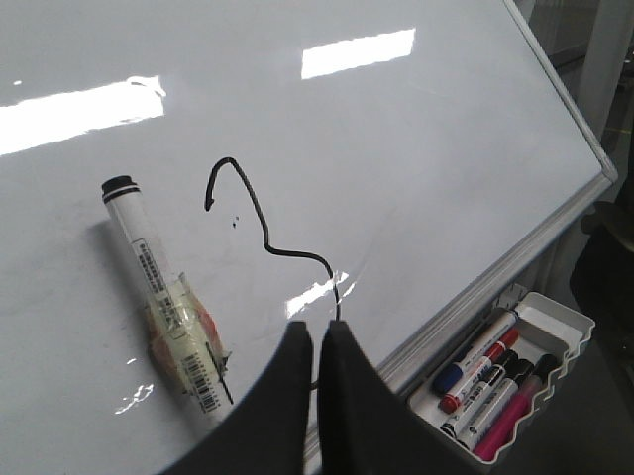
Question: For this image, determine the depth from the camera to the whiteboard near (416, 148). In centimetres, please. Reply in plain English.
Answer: The range from the camera to the whiteboard near (416, 148) is 36 centimetres.

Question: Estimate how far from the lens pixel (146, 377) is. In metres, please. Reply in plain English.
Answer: Measured from the camera, pixel (146, 377) is 0.20 metres away.

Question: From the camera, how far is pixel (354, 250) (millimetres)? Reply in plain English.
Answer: The camera sees pixel (354, 250) at a depth of 290 millimetres.

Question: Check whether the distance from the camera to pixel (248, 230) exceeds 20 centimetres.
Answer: yes

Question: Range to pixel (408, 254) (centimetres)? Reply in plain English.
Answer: Pixel (408, 254) has a depth from the camera of 32 centimetres.

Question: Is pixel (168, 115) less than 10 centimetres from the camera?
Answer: no

